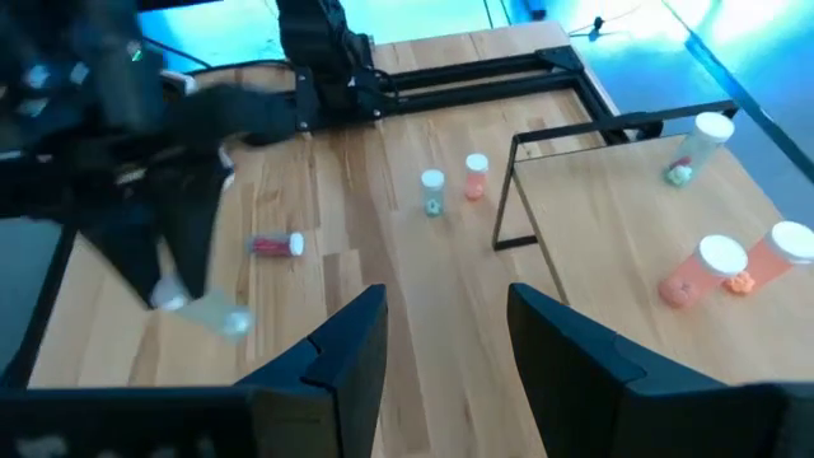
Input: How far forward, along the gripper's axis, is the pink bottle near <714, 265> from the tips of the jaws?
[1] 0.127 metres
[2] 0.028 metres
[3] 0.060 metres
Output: [1]
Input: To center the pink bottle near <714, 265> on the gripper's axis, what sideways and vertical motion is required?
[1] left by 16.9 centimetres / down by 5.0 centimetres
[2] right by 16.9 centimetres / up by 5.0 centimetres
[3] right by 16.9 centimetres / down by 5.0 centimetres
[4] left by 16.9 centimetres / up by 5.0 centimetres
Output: [3]
